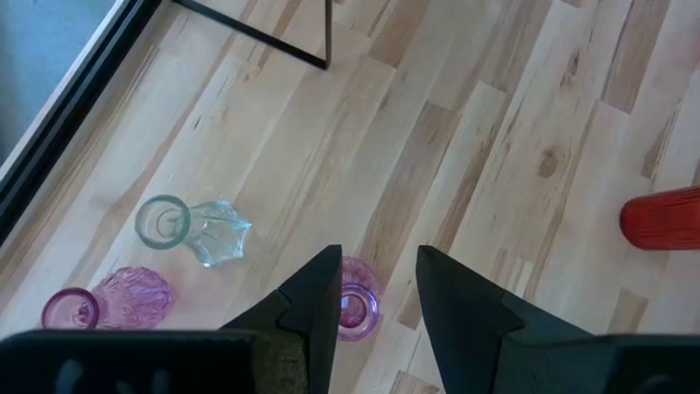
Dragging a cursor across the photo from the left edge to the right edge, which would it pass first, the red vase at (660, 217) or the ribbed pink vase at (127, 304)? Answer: the ribbed pink vase
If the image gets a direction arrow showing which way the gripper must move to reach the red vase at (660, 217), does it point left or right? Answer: right
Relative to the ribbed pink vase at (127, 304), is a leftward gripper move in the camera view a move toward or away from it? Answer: toward
